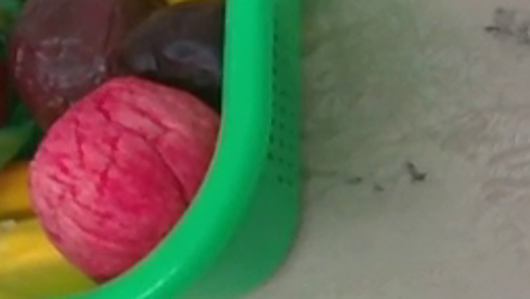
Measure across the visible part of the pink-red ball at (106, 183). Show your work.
Physical size ≈ 6.2 cm
Opposite edges: (56, 244), (182, 91)
Size in pixels = √((182 - 56)² + (244 - 91)²) = 198 px
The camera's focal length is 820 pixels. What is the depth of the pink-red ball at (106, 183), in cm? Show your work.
Depth = focal length · physical size / size in pixels = 820 · 6.2 / 198 = 25.7 cm
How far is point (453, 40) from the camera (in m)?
0.348
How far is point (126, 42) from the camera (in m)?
0.304
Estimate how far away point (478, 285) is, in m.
0.295
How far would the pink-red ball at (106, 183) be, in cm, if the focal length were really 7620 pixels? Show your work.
Depth = focal length · physical size / size in pixels = 7620 · 6.2 / 198 = 238.6 cm
